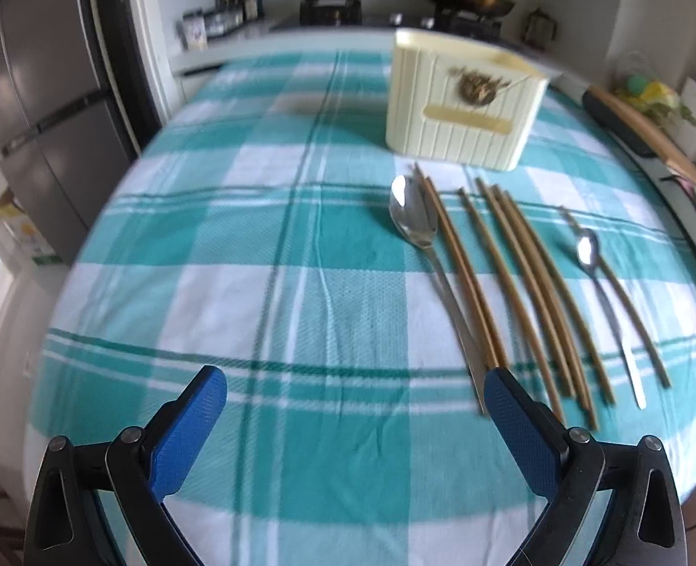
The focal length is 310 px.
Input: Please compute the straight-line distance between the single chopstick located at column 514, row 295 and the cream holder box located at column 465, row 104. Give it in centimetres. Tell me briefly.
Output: Estimated: 19 cm.
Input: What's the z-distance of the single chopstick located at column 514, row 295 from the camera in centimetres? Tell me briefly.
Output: About 21 cm from the camera.
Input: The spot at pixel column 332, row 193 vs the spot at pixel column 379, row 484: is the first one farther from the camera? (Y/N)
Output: Y
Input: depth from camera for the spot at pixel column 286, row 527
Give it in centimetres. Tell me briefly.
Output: It's 13 cm away.
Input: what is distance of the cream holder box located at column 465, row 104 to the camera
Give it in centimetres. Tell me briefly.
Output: Maybe 25 cm.
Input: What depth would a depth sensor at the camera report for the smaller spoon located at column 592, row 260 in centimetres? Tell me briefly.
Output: Maybe 23 cm.
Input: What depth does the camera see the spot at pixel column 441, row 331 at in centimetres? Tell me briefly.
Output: It's 20 cm away.
